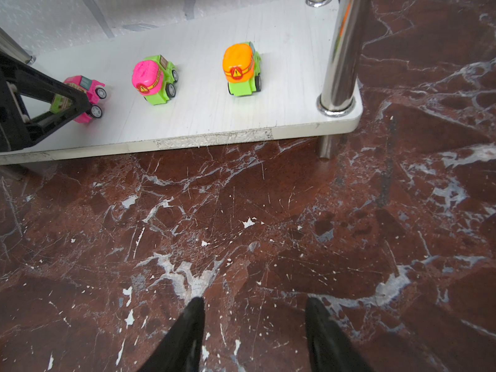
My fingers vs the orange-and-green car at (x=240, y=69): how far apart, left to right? 0.3 in to the left
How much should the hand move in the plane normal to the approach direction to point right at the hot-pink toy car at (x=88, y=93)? 6.8 in to the left; 2.8 in up
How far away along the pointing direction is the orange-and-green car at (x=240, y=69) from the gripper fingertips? 5.3 in
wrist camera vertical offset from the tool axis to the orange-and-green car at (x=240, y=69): 3.6 in up
